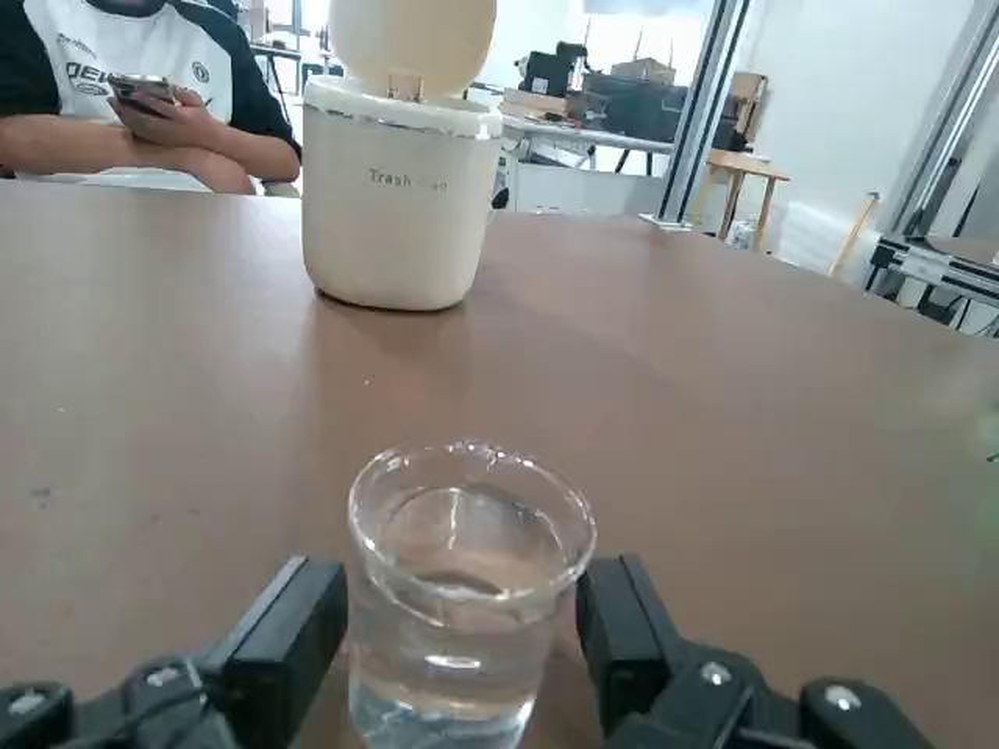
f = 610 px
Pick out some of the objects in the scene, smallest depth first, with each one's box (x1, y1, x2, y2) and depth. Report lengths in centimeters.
1. cream trash can: [303, 0, 503, 311], 37.0 cm
2. cardboard box: [500, 89, 568, 117], 249.8 cm
3. wooden stool: [691, 150, 790, 253], 249.9 cm
4. cardboard box: [610, 58, 676, 86], 264.4 cm
5. cardboard box: [731, 72, 768, 101], 421.0 cm
6. cardboard box: [740, 98, 768, 142], 431.3 cm

